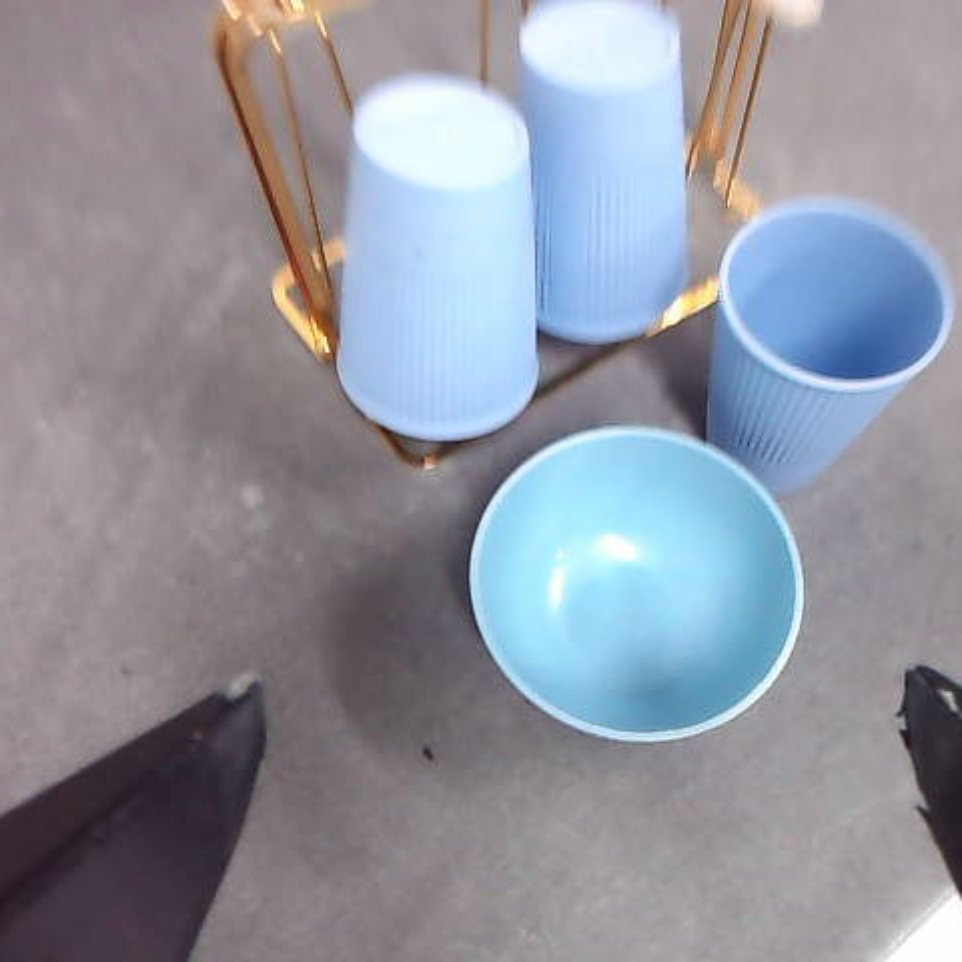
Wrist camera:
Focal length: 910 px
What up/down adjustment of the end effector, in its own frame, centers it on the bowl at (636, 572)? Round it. For the arm to point straight at the bowl at (636, 572), its up/down shift in gripper coordinates is 10 centimeters down.
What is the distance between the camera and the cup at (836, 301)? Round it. The distance from the camera to the cup at (836, 301) is 38 centimeters.
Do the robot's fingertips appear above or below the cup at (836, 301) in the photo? The robot's fingertips appear below the cup at (836, 301) in the photo.
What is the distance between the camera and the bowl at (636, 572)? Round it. The distance from the camera to the bowl is 38 centimeters.
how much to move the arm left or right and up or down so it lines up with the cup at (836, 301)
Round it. Along its own axes, the gripper should go toward the cup at (836, 301) by 10 centimeters right and 1 centimeter up.
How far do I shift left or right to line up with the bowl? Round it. Measured sideways from the fingers, the position of the bowl is 2 centimeters right.
